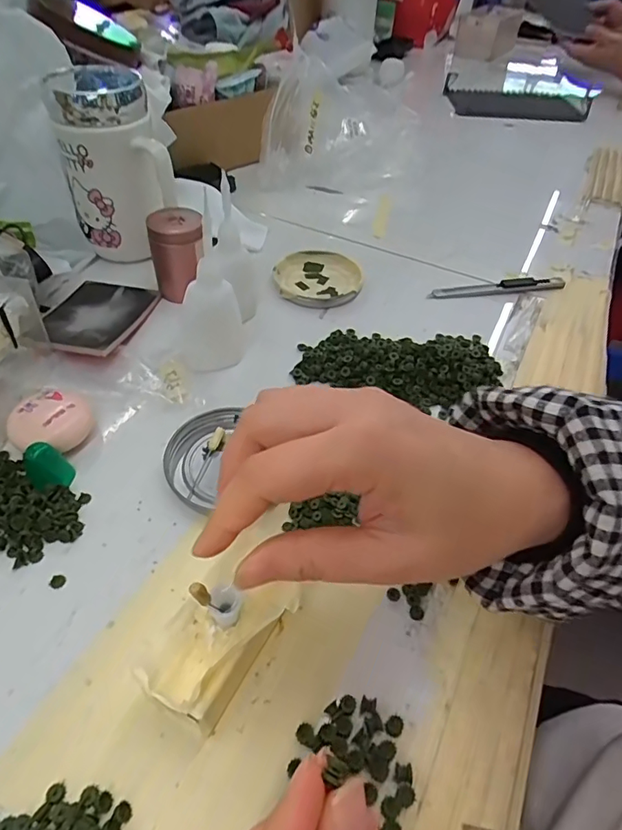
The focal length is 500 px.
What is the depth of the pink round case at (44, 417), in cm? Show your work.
Endpoints: (6, 422), (94, 422)
Actual span: about 5.5 cm
Apparent span = 94 - 6 = 88 px
Distance from the camera = focal length * actual span / apparent span = 500 * 5.5 / 88 = 31.2 cm
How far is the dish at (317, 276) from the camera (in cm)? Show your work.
Endpoints: (273, 279), (362, 279)
Actual span: about 8.1 cm
Apparent span = 362 - 273 = 89 px
Distance from the camera = focal length * actual span / apparent span = 500 * 8.1 / 89 = 45.5 cm
